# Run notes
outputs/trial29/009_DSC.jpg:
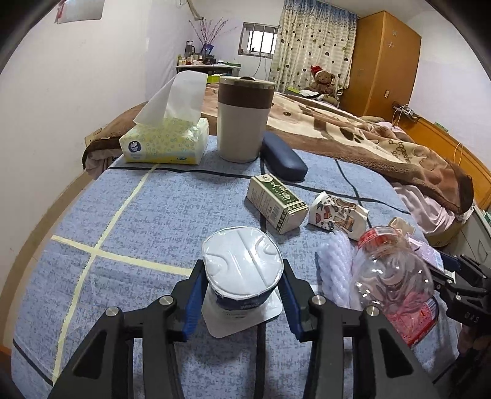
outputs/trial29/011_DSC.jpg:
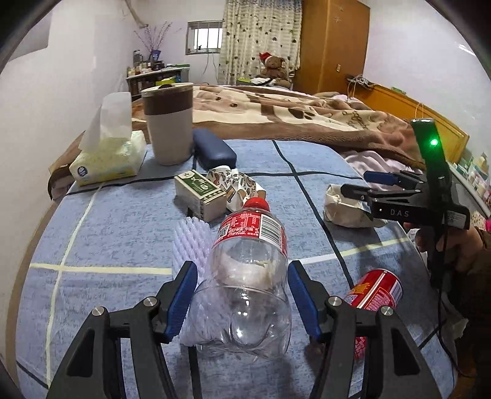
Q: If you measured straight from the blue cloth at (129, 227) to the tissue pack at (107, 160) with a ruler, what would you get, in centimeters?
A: 13.4 centimetres
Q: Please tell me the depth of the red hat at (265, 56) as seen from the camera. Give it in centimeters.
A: 178.5 centimetres
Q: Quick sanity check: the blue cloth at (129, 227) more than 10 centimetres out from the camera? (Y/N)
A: Y
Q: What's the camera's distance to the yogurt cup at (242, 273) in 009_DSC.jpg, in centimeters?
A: 9.5 centimetres
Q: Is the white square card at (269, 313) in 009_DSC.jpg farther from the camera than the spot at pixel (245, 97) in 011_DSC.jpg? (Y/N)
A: N
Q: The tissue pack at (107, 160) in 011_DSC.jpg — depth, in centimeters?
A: 23.2 centimetres
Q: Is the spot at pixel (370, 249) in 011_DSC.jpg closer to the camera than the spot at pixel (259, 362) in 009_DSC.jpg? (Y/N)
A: N
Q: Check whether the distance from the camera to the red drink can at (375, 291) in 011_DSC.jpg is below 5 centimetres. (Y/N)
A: N
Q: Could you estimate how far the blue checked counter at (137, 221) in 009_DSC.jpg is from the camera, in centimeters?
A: 18.1 centimetres
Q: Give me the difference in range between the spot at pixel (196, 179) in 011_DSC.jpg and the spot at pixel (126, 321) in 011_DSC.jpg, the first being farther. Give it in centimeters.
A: 15.8 centimetres
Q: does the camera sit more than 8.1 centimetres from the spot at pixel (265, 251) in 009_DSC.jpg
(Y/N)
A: Y
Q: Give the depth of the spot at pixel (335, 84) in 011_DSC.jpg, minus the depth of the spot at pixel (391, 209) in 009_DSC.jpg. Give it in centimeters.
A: 121.0 centimetres
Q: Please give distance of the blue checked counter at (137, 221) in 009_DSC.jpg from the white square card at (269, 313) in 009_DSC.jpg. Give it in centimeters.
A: 15.9 centimetres
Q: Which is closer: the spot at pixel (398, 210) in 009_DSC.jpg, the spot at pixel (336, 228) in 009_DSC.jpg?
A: the spot at pixel (336, 228) in 009_DSC.jpg
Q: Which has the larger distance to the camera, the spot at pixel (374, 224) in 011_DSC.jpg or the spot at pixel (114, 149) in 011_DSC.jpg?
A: the spot at pixel (114, 149) in 011_DSC.jpg
